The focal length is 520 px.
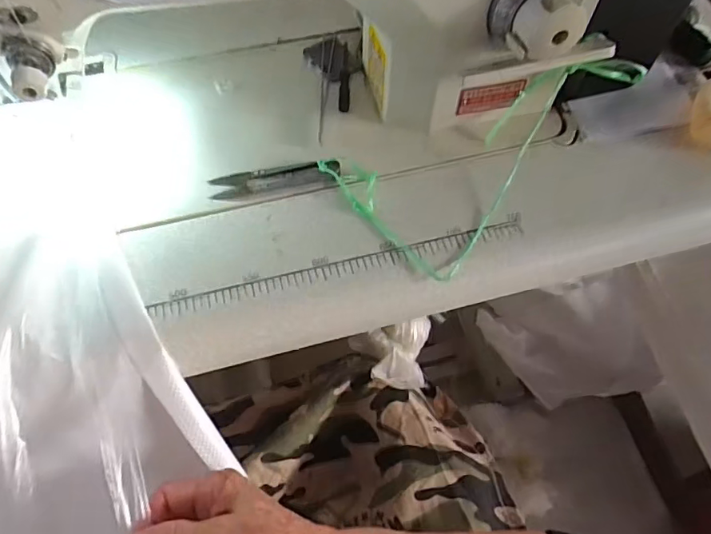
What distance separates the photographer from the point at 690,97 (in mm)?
422

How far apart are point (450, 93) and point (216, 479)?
1.039 ft

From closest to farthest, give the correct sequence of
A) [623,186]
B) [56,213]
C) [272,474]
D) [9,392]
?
[9,392]
[56,213]
[623,186]
[272,474]

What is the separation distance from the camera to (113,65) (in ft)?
1.503

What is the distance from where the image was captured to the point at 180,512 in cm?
33.0

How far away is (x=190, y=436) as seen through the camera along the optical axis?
1.142 feet

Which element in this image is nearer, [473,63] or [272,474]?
[473,63]

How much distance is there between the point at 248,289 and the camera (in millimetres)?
352

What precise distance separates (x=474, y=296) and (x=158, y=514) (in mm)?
252

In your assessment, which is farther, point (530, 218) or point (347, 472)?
point (347, 472)

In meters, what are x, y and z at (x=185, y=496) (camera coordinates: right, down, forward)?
(-0.107, 0.145, 0.330)

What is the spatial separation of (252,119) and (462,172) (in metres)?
0.177

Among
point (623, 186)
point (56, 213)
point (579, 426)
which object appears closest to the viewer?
point (56, 213)

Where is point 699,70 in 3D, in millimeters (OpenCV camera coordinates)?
(296, -169, 448)

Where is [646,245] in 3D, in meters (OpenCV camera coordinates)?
(0.215, -0.016, 0.386)

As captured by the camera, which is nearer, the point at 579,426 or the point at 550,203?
the point at 550,203

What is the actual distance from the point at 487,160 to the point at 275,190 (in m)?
0.166

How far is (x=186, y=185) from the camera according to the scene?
396 mm

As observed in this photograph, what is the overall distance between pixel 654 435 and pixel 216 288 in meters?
0.730

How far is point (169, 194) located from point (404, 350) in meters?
0.275

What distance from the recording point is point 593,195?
39.5 cm

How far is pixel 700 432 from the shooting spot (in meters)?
0.494

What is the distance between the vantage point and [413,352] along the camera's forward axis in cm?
53.7
